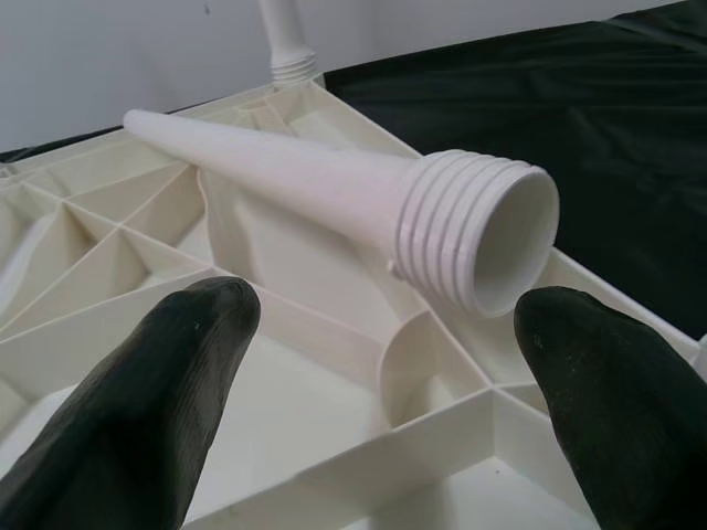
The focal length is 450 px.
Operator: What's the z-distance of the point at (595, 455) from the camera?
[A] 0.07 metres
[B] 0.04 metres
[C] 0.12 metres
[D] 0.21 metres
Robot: A
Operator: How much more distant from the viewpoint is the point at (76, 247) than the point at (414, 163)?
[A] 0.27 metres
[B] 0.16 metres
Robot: B
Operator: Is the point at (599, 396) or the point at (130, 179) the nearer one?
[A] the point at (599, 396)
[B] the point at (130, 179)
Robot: A
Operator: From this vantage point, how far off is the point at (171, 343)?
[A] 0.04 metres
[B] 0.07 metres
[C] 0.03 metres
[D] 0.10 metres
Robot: B
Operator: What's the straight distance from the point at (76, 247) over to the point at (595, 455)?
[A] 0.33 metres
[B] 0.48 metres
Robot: A
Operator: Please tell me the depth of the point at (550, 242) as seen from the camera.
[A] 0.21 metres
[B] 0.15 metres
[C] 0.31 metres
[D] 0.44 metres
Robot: B
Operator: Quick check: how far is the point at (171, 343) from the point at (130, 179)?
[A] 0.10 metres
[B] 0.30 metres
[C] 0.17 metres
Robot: B
